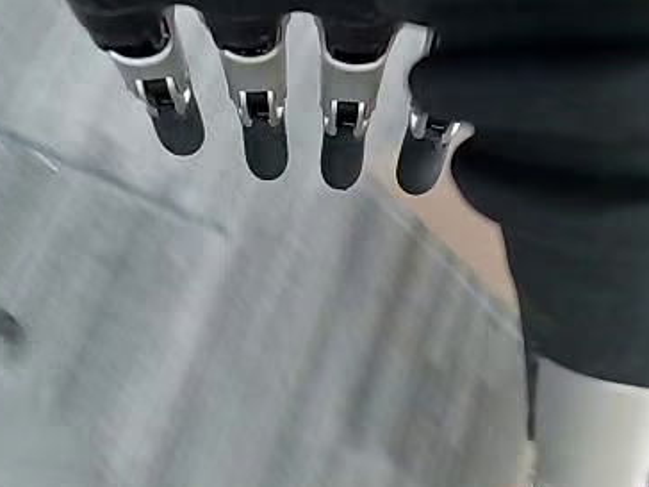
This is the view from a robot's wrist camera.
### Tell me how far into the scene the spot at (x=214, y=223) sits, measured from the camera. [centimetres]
64.0

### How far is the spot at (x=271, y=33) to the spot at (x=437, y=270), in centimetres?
64.7

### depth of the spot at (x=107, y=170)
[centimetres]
60.1

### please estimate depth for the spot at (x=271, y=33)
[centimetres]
14.0

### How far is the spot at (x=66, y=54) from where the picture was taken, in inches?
23.9

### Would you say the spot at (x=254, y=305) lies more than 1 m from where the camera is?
no

